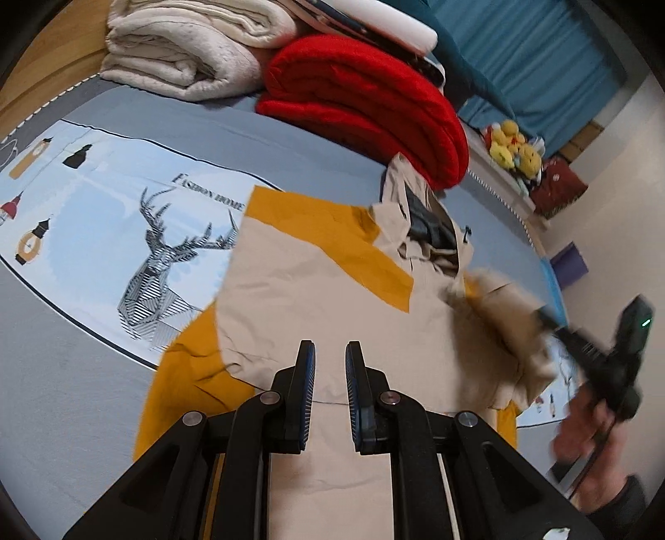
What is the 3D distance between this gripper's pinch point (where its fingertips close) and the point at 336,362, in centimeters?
16.0

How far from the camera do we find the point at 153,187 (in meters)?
0.291

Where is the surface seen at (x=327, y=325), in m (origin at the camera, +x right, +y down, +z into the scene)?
(-0.005, 0.050, 0.296)

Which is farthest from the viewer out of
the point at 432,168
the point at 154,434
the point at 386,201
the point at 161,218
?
the point at 432,168

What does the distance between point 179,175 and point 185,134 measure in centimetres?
12.9

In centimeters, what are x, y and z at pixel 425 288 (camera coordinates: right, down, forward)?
(15.8, 0.9, 41.5)

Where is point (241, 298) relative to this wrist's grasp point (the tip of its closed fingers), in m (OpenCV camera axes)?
(-0.092, -0.019, 0.120)

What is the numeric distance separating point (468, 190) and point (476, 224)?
0.240 m

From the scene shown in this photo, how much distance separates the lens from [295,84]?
1.407 feet

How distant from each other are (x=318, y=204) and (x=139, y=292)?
299 mm

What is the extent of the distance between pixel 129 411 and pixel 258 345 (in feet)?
0.513

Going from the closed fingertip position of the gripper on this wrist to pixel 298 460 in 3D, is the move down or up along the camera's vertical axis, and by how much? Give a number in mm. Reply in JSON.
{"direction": "down", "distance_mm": 139}

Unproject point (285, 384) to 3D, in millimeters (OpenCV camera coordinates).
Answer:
(-18, 39, 91)

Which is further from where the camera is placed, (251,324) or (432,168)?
(432,168)

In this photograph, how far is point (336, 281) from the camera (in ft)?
1.070

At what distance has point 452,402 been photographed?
0.328 meters

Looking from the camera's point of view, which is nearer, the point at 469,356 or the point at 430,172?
the point at 469,356

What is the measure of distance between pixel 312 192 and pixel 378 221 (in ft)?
0.429

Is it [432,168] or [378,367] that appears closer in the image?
[378,367]

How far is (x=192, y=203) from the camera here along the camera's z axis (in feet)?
1.021

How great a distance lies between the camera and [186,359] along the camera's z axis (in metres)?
0.208

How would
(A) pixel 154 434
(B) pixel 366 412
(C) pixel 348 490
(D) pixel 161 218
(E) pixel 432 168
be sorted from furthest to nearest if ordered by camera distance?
(E) pixel 432 168 > (D) pixel 161 218 > (C) pixel 348 490 > (A) pixel 154 434 > (B) pixel 366 412

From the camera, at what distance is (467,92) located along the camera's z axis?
1.763 feet

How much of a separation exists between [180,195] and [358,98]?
0.411 m

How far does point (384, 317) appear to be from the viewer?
343mm

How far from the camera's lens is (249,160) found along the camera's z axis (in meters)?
0.400

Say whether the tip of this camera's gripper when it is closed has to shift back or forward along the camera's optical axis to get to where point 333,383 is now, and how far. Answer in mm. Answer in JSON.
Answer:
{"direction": "forward", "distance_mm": 136}
